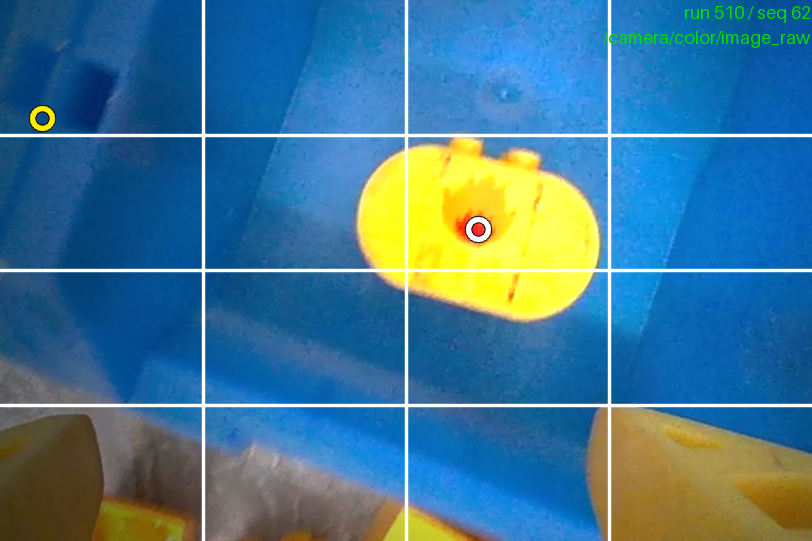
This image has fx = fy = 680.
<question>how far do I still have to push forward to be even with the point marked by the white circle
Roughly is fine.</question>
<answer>86 mm</answer>
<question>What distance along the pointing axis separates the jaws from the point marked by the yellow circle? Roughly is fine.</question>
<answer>34 mm</answer>
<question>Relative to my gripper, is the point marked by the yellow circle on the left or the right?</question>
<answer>Left</answer>
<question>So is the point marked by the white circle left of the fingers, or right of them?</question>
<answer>Right</answer>
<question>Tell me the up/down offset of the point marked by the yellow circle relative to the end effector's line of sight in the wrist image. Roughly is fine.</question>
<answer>Up by 35 mm</answer>
